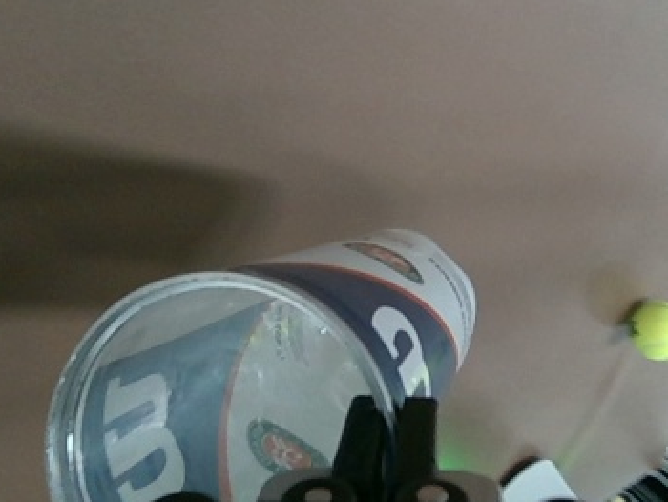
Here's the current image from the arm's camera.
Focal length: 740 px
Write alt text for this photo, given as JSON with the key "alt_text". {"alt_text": "A black gripper at the rim of a clear tube with a dark blue and white label, with a yellow-green ball off to the right."}
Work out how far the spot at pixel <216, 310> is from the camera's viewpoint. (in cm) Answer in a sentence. Looking through the camera, the spot at pixel <216, 310> is about 21.9 centimetres away.
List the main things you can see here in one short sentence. I can see a clear labelled tube, black gripper fingers, a yellow-green ball and some white and black objects at the lower edge.
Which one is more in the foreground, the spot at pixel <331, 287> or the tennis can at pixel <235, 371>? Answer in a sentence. In the comparison between the spot at pixel <331, 287> and the tennis can at pixel <235, 371>, the closer to the camera is the spot at pixel <331, 287>.
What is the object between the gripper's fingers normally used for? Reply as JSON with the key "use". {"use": "holding and storing tennis balls"}
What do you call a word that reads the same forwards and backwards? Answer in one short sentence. It is called a palindrome.
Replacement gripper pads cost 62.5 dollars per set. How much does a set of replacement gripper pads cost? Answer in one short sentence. A set of replacement gripper pads costs 62.5 dollars.
